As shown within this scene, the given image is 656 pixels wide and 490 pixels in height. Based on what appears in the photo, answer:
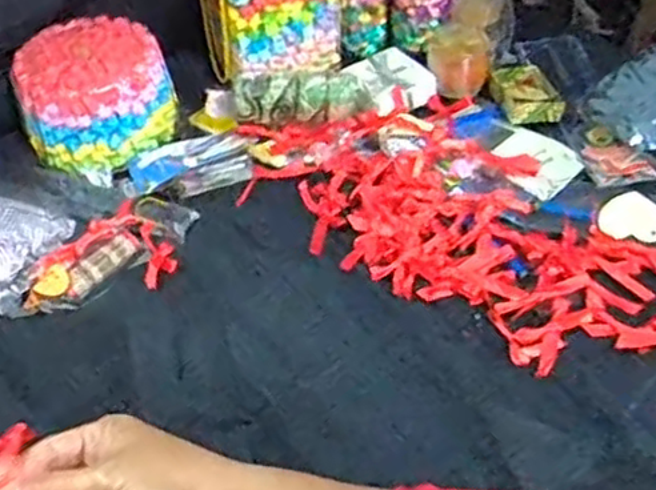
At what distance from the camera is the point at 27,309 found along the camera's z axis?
0.573 metres

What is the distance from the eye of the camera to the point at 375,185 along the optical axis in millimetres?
650

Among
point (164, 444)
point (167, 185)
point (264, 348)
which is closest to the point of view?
point (164, 444)

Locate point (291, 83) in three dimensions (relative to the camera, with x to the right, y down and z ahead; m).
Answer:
(-0.031, -0.134, 0.673)

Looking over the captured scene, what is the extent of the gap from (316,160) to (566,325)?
25.5 cm

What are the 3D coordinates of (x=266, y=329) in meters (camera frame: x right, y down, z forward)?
(-0.043, 0.059, 0.563)

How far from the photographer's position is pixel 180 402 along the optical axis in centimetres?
52.0

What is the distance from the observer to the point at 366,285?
583mm

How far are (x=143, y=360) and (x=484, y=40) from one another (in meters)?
0.435

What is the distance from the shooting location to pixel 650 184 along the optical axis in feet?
2.180

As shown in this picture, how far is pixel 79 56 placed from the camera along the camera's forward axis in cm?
67.1

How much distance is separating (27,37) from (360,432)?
43.9 cm

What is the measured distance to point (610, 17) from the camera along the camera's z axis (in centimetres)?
194.8

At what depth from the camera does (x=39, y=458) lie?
1.383 ft

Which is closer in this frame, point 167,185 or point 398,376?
point 398,376

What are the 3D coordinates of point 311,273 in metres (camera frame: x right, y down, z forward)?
(-0.013, 0.021, 0.603)

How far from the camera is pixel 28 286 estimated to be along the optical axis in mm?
577

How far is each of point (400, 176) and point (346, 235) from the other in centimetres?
7.0

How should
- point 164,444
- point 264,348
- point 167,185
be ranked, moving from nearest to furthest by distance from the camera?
point 164,444 → point 264,348 → point 167,185

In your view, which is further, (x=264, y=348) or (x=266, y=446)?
(x=264, y=348)

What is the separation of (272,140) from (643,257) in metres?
0.316

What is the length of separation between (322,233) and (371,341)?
0.119 meters
